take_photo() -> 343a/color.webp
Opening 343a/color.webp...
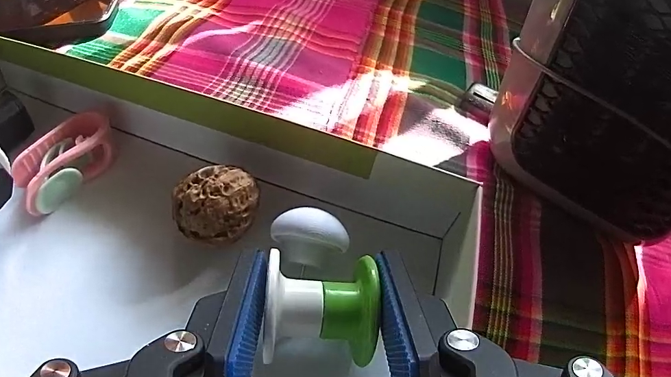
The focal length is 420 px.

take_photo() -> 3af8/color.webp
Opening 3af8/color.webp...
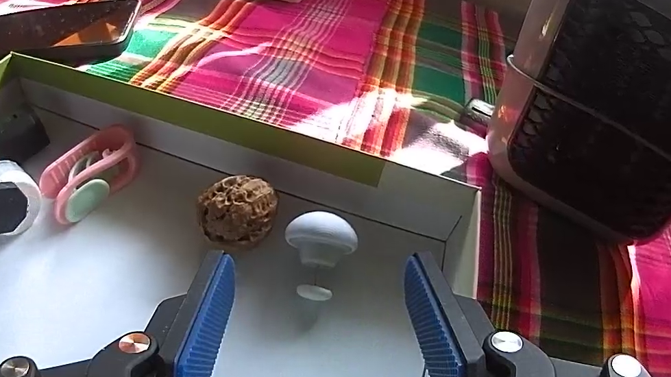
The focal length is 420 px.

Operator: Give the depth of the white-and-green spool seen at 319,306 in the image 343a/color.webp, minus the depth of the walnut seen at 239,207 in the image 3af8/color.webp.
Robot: -3.3 cm
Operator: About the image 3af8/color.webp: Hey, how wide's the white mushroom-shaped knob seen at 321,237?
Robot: around 2.0 cm
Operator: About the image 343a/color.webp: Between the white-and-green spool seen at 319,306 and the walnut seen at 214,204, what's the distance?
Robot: around 4.5 cm
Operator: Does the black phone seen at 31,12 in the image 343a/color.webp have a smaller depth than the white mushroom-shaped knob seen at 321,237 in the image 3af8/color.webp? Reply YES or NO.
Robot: NO
